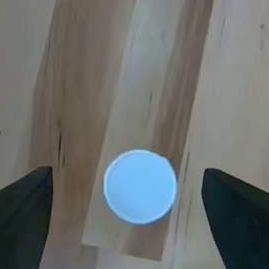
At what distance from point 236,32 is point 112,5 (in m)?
0.073

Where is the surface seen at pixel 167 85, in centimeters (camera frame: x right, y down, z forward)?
(1.8, -2.7, 18.5)

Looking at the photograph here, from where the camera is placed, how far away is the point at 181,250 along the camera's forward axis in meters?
0.182

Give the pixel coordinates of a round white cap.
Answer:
[140, 186]

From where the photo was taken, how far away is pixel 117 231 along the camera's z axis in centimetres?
17.8

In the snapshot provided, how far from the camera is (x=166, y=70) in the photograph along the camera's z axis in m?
0.185

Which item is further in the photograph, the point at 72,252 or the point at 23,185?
the point at 72,252

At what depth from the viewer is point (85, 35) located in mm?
180

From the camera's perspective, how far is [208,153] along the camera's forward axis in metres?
0.186

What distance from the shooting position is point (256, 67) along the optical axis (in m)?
0.192

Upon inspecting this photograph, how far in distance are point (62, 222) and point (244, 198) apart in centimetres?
11.6

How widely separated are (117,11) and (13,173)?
0.355 ft

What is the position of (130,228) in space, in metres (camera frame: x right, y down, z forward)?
(-0.002, 0.051, 0.179)

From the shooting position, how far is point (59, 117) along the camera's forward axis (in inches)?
6.96

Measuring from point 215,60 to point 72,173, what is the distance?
10.3cm

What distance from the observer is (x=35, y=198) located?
81mm

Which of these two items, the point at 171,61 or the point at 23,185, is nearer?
the point at 23,185
